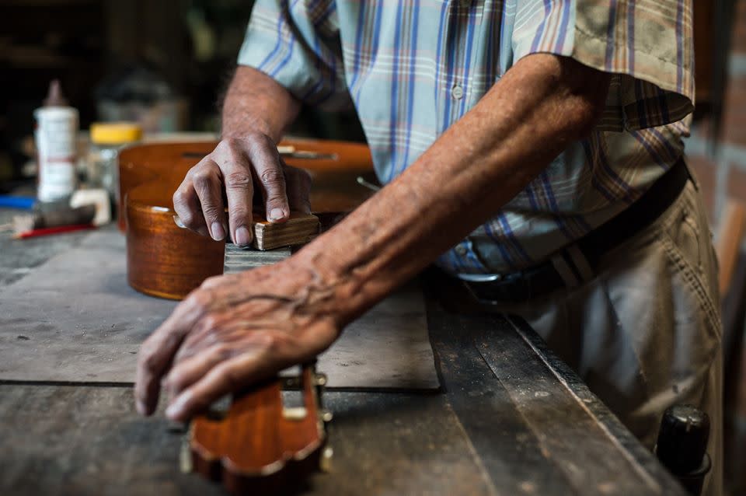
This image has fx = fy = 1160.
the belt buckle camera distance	1.3 meters
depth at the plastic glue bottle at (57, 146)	1.6 meters
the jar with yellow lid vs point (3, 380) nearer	point (3, 380)
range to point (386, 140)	1.3 meters
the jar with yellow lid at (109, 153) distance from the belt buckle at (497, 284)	0.8 meters
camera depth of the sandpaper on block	1.1 meters
